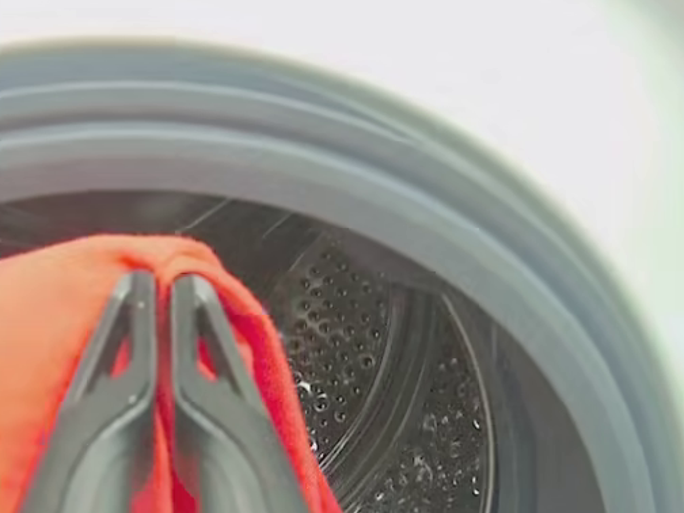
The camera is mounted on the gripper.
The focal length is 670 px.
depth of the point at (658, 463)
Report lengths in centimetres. 19.2
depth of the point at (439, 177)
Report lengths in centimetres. 15.5
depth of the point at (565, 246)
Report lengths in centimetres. 16.4
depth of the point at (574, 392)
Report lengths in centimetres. 17.7
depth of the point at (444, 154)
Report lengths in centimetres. 15.3
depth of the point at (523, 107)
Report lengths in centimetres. 16.0
